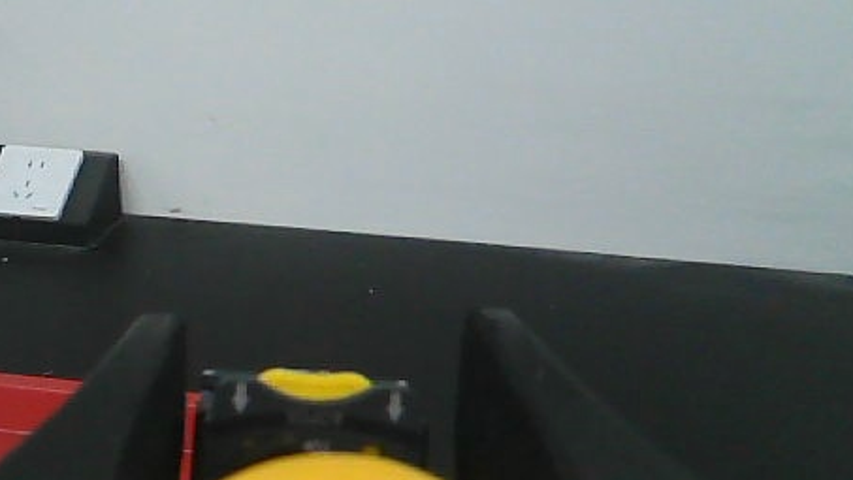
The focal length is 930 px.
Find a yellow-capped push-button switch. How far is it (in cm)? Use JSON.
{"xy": [300, 384], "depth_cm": 9.8}
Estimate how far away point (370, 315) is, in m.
0.79
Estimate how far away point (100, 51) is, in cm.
94.1
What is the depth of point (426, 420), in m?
0.09
